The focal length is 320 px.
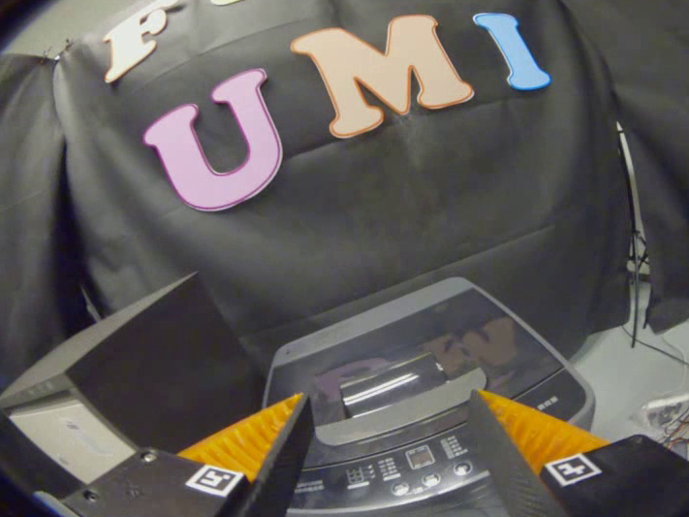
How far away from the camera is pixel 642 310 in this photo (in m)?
0.736

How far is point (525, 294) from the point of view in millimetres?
679

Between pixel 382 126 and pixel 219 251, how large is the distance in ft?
1.435

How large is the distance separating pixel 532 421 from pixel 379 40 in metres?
0.774

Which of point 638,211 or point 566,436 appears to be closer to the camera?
point 566,436

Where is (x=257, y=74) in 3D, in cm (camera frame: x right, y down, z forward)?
(-20.2, -44.4, 54.8)

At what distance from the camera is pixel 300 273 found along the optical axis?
0.643 meters

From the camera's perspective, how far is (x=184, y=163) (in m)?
0.581

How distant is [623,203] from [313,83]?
0.917 meters

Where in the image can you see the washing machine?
[423,415]

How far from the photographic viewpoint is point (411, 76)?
56.3 cm

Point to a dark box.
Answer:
(152, 366)

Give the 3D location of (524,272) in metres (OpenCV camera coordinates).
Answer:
(0.425, 0.034, 0.667)

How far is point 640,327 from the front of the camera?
69.6cm

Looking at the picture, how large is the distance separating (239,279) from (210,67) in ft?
1.807

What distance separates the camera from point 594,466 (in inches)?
1.87

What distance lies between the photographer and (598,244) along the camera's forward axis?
67.0 cm

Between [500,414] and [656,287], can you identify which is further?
[656,287]

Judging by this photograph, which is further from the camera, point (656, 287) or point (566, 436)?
point (656, 287)
